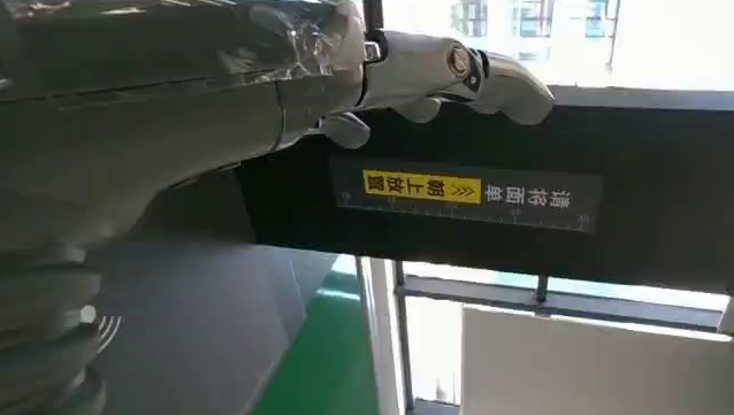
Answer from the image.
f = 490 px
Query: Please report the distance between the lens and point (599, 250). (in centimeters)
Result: Approximately 35.7cm.
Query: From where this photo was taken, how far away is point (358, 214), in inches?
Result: Approximately 16.6in.
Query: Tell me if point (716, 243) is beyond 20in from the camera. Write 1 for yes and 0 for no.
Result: 0
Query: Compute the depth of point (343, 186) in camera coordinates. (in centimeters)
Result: Approximately 41.3cm.
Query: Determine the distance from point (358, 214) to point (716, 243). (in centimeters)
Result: Approximately 27.2cm.
